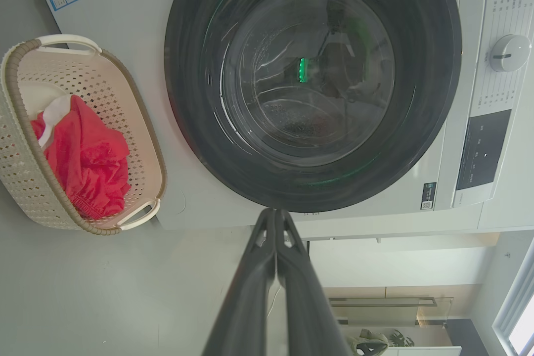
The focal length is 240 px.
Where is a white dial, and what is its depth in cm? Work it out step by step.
Location: (509, 51)
Edges: (490, 53), (529, 53)
Apparent size = 529 - 490 = 39 px
Physical size ≈ 5.4 cm
Distance = focal length × physical size / apparent size = 240 × 5.4 / 39 = 33.2 cm
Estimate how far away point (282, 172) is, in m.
0.440
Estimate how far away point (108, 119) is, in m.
0.429
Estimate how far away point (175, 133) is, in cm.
46.7
